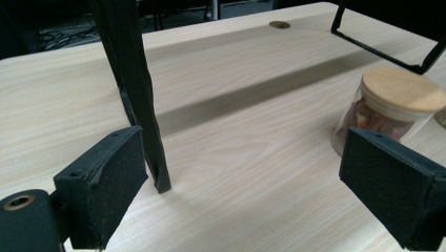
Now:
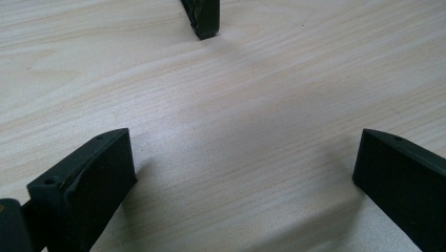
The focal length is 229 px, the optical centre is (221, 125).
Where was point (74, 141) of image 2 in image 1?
out of view
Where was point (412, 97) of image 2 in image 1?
[280, 219]
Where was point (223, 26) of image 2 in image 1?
[174, 182]
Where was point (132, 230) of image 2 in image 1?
out of view
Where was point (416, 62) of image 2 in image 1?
[283, 195]
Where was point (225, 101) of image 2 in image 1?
[175, 236]
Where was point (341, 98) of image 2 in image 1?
[241, 225]
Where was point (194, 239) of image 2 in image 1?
out of view
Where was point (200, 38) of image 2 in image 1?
[160, 193]
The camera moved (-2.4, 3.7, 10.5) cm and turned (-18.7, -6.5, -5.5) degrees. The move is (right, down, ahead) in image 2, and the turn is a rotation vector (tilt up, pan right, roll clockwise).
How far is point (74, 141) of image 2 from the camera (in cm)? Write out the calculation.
Match in image 1: out of view, so can't triangulate
Estimated depth ~ 10.6 cm
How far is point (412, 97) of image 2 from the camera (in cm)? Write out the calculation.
Match in image 1: (280, 219)
Lens distortion: small
With the camera's turn undone = (280, 219) rotated by (18.7, 6.5, 5.5) degrees = (297, 147)
Disparity in x = 297 - 412 = -115 px
Pixels from centre = 297 - 221 = 76 px
Depth = (focal length * move right - pixels from centre * move ahead) / disparity = (229 * (-2.4) - 76 * 10.5) / (-115) = (-549.6 - 798) / (-115) = -1347.6 / (-115) = 11.7 cm
